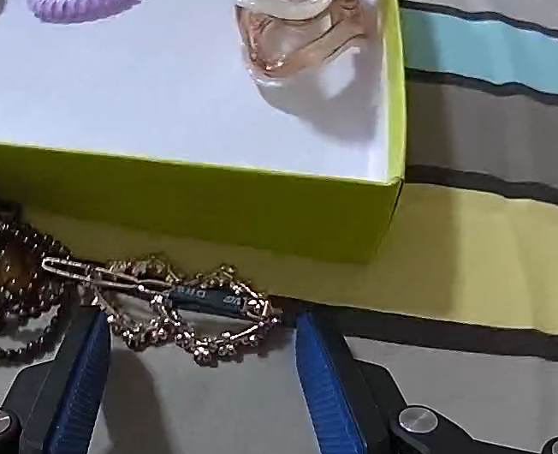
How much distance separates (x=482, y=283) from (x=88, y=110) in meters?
0.138

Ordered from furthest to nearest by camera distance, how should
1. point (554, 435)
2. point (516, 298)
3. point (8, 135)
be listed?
point (8, 135)
point (516, 298)
point (554, 435)

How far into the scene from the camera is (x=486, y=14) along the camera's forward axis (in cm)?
21.8

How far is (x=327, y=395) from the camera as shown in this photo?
97 millimetres

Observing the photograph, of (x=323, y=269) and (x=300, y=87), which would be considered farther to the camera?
(x=300, y=87)

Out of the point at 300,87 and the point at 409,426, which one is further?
the point at 300,87

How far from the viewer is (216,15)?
0.204 metres

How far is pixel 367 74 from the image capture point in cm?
18.6

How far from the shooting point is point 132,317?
130 mm

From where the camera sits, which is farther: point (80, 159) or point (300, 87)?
point (300, 87)

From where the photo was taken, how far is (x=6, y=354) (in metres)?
0.121

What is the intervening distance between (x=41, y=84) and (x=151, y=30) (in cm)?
5.0

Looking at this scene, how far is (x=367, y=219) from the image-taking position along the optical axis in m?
0.125

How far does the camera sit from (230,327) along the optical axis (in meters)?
0.131

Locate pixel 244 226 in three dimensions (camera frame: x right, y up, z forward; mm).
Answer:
(-9, 0, 134)

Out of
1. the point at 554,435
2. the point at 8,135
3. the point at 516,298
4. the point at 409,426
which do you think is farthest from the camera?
the point at 8,135

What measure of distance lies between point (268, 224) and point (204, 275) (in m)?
0.023

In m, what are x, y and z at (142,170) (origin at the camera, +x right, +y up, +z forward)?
(-0.032, 0.013, 0.120)

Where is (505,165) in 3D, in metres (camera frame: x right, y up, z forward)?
(0.077, 0.019, 0.165)

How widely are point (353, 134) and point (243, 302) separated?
0.069m

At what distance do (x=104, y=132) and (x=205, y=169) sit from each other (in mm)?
65

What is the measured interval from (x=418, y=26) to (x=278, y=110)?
8.5 centimetres

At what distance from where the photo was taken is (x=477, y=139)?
0.172 meters
